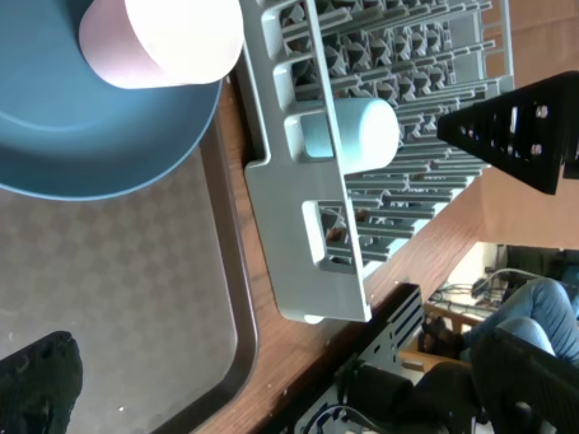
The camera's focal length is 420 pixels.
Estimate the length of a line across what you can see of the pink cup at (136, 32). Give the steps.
Actual span ≈ 9.9 cm
Edge pixels: (79, 32), (242, 32)
Span in the image = 242 - 79 = 163 px
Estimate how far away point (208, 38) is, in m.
0.234
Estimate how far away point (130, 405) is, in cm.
29.8
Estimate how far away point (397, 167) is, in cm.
51.2
